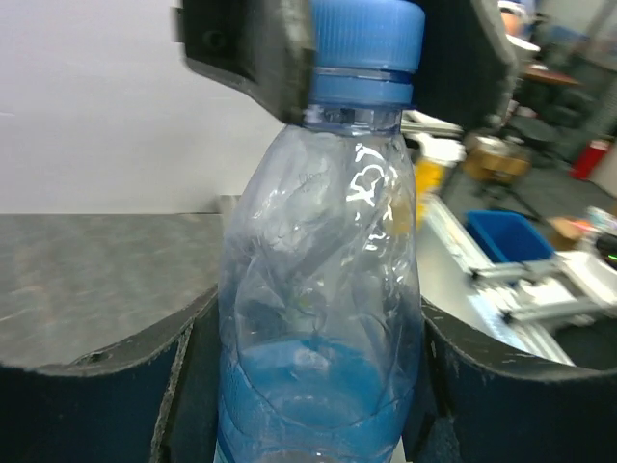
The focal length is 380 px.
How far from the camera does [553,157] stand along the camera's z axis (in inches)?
144.62

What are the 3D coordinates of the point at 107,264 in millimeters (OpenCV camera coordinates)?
(-349, 54, 632)

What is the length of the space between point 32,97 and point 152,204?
27.2 cm

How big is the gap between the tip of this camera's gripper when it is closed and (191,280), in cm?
54.7

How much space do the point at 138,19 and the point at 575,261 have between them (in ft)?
3.281

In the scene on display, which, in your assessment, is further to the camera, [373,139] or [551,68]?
[551,68]

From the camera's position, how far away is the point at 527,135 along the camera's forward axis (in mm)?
2335

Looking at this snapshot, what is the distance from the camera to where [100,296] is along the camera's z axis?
23.04 inches

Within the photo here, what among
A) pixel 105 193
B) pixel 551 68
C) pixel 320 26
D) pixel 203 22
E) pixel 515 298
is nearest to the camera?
pixel 320 26

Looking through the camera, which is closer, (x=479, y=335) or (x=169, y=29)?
(x=479, y=335)

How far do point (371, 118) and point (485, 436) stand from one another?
0.222 ft

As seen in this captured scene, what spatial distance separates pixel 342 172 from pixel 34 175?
785mm

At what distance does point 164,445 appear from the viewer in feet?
0.237

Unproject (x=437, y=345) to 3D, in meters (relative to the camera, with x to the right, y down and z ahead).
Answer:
(0.027, 0.025, 0.084)

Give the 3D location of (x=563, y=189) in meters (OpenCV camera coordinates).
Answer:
(2.131, -0.370, 3.194)

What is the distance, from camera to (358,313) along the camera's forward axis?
0.092 metres

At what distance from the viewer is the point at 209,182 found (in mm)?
800

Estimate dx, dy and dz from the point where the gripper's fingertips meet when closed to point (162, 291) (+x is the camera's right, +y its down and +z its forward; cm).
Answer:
(-24.8, 7.8, 46.8)

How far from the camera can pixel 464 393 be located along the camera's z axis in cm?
6.4

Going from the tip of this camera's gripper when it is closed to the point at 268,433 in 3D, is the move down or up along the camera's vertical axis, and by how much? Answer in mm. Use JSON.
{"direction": "down", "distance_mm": 32}

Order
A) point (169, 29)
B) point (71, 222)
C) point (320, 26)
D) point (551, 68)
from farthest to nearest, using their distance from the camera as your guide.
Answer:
point (551, 68), point (71, 222), point (169, 29), point (320, 26)

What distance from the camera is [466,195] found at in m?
2.698

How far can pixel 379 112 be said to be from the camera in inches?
3.45

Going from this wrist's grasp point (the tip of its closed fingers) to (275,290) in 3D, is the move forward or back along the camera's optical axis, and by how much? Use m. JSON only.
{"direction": "back", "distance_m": 0.055}

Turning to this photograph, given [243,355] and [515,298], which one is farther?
[515,298]

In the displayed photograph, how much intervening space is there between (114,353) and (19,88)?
709 mm

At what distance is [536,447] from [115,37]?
0.707m
